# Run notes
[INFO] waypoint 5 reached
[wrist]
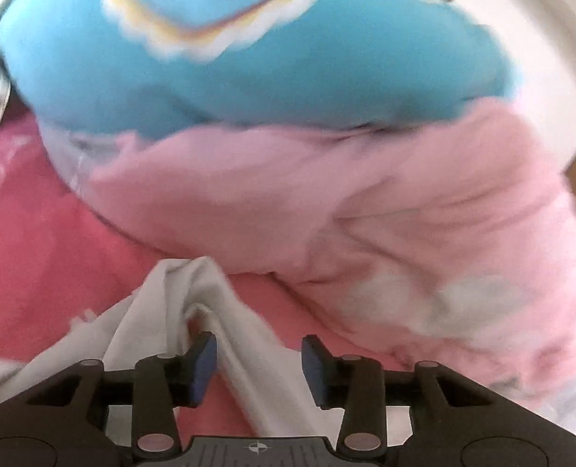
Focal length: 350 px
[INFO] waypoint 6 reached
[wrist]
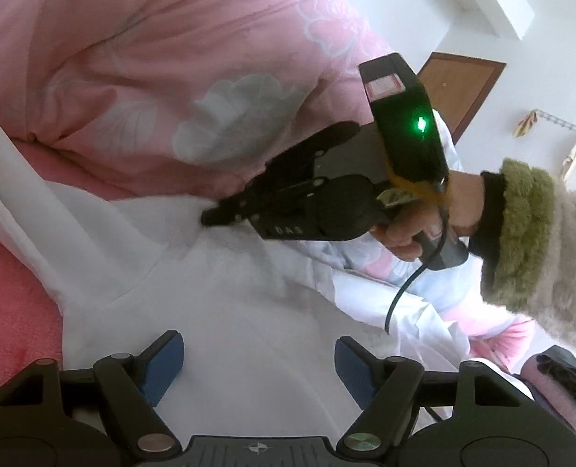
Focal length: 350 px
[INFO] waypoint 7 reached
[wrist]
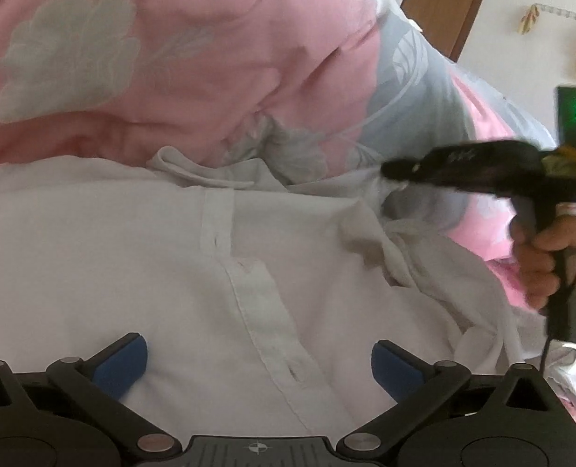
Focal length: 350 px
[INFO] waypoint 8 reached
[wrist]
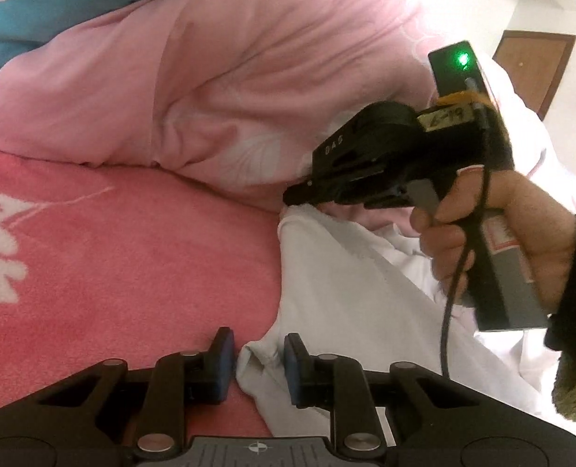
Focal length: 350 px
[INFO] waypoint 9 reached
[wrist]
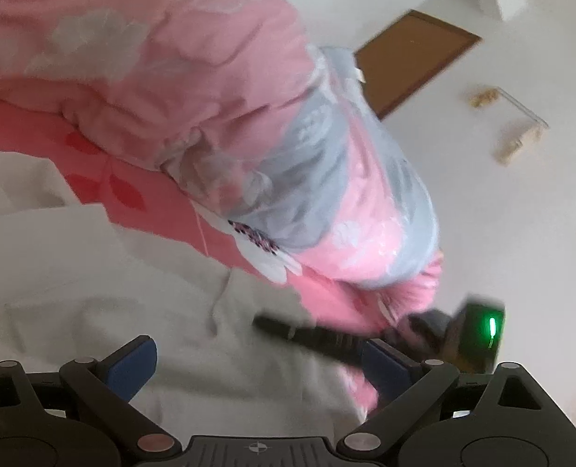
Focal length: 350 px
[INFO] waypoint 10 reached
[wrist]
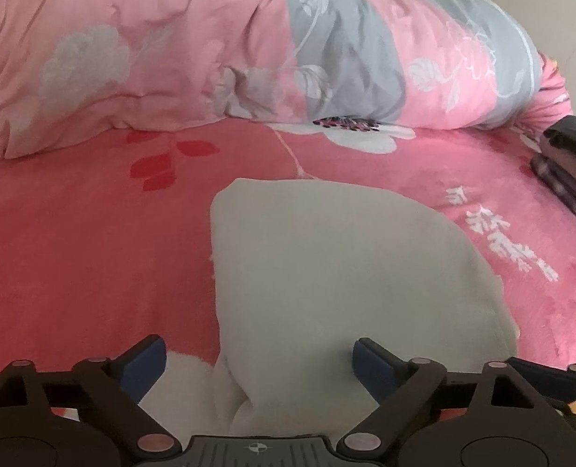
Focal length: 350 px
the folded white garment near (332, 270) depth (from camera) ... 0.181 meters
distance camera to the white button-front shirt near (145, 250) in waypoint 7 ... 0.173 meters
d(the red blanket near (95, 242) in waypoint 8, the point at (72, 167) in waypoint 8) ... 0.094 meters
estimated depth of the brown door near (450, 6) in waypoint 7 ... 1.874 meters
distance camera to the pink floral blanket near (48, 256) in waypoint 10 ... 0.221 meters
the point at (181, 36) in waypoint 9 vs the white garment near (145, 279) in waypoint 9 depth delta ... 0.043 meters
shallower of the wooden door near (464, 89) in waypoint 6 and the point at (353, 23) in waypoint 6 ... the point at (353, 23) in waypoint 6
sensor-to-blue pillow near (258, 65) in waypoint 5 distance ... 0.144 meters
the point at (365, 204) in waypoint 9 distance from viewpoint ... 0.524 meters
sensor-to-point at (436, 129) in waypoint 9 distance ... 1.907 meters
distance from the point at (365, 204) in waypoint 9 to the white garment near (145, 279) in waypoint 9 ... 0.373 meters
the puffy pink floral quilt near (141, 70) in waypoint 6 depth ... 0.229 meters
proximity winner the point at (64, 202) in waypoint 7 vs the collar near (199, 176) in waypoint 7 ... the point at (64, 202) in waypoint 7
